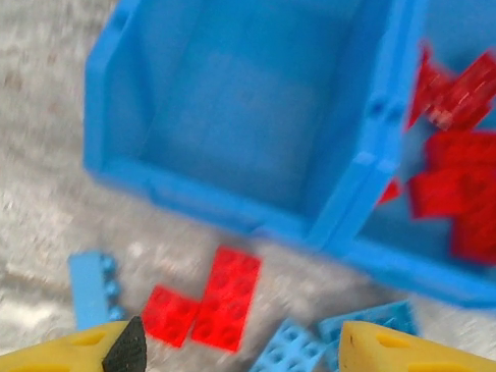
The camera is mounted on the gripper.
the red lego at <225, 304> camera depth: 10 inches
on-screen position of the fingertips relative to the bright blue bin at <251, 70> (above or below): below
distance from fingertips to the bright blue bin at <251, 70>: 11 inches
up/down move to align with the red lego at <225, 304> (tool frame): down 4 inches
